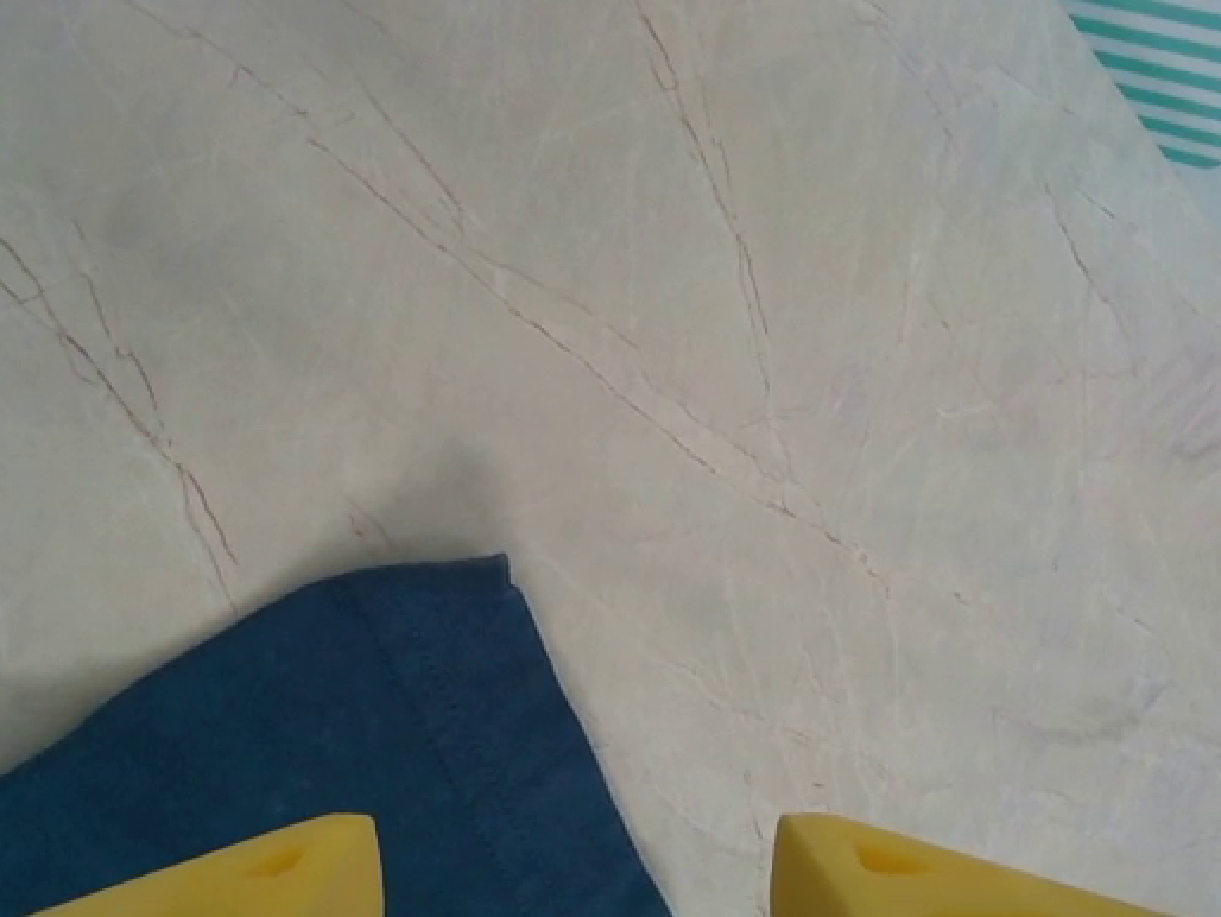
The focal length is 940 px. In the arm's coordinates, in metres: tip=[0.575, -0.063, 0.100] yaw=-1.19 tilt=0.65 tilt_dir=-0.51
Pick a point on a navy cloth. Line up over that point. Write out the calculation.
Navy cloth: pixel (395, 697)
Going straight down, the gripper lands at: (355, 705)
Offset right in the image ≈ 0.008 m
Offset up in the image ≈ 0.000 m
Image right, in the arm's axes = (cos(yaw), sin(yaw)) = (cos(-1.19), sin(-1.19)) = (0.372, -0.928)
Image up, in the arm's axes = (-sin(yaw), cos(yaw)) = (0.928, 0.372)
Move = offset right * image right + offset up * image up = 0.008 * (0.372, -0.928) + 0.000 * (0.928, 0.372) = (0.003, -0.007) m
New position = tip + move = (0.575, -0.063) + (0.003, -0.007) = (0.578, -0.070) m
Length of the move = sqrt(0.003^2 + (-0.007)^2) = 0.008 m
Lined up already (within 0.02 m)? 0.008 < 0.02, so yes
